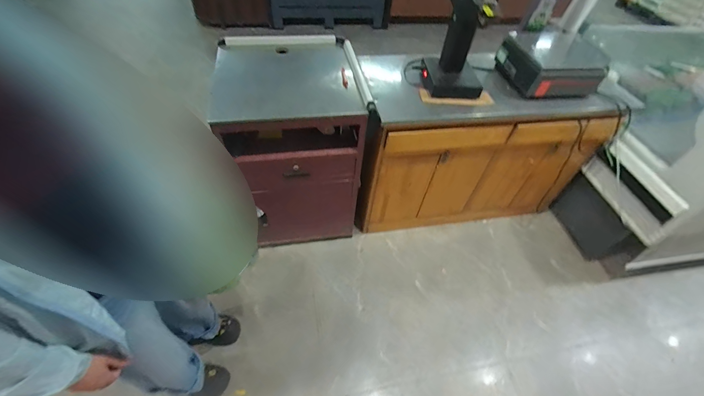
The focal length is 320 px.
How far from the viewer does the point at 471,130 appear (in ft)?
4.53

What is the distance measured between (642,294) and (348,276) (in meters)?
1.60

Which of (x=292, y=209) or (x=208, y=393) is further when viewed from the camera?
(x=292, y=209)

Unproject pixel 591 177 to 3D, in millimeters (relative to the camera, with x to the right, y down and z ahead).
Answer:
(1307, -112, 1746)

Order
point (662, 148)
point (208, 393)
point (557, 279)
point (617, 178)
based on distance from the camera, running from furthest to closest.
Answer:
point (557, 279) > point (617, 178) > point (662, 148) > point (208, 393)

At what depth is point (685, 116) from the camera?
1.35 metres

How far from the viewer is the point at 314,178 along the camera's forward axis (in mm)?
1453

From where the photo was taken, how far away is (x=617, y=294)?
5.646 ft

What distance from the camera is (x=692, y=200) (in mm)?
1304

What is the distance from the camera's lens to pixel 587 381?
4.713ft

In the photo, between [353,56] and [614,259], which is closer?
[353,56]

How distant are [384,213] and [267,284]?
71.2 centimetres

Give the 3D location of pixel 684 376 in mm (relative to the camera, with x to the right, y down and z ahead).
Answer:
(1519, 816, 1460)

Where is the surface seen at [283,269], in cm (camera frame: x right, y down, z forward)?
(-35.7, 37.3, 167.4)

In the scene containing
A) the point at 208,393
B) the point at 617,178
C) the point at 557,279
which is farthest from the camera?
the point at 557,279

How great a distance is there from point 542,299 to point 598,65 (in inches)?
45.58

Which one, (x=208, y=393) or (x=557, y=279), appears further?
(x=557, y=279)

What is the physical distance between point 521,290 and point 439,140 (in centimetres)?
96.9

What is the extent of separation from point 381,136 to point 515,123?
0.60 metres

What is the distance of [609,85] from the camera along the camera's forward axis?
1460 millimetres

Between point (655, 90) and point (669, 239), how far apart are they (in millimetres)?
701

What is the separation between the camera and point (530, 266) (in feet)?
5.94

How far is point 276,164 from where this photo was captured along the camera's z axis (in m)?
1.32
